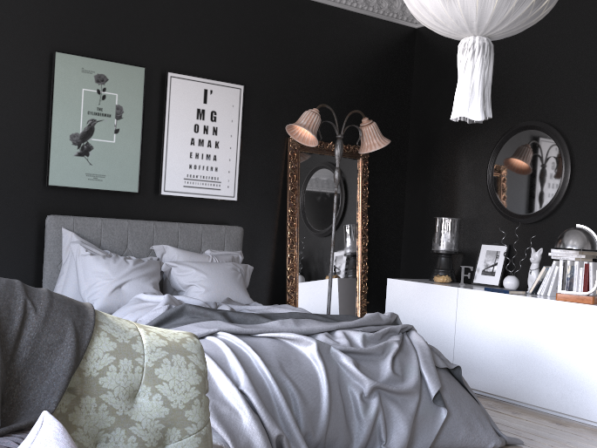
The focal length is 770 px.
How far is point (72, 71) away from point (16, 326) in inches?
179

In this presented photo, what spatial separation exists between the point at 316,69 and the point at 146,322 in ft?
12.3

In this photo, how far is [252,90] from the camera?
7.20 m

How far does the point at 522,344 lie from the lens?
6.16 m

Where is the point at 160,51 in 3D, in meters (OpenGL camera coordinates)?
(-1.18, 1.48, -6.66)

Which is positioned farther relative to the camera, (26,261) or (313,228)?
(313,228)

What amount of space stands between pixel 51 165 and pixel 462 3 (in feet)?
12.5

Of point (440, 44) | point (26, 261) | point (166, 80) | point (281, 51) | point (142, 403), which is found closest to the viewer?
point (142, 403)

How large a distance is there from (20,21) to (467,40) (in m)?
3.84

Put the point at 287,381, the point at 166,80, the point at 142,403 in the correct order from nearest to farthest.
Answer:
the point at 142,403, the point at 287,381, the point at 166,80

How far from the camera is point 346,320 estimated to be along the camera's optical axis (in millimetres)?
5246

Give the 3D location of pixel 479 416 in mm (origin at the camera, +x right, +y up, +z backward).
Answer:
(1126, -1195, -4788)

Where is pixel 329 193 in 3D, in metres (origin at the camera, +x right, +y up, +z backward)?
(0.31, 0.30, -7.66)

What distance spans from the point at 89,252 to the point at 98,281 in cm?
30

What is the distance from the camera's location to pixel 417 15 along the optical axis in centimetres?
366

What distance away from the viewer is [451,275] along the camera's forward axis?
7.47m

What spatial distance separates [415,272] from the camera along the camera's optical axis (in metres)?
8.14

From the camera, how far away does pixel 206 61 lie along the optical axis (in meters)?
6.92

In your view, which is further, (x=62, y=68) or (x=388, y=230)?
(x=388, y=230)

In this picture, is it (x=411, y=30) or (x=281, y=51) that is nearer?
(x=281, y=51)

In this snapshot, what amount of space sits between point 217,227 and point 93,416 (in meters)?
4.75

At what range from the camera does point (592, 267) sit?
604 centimetres

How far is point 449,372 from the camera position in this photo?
16.2 ft
